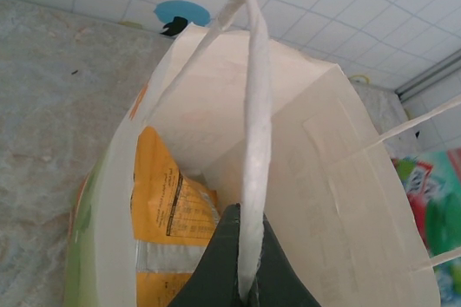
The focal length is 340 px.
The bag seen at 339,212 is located 16.9 cm from the end effector's fingertips.
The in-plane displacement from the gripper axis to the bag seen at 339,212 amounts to 7.0 cm to the right and 10.7 cm down.
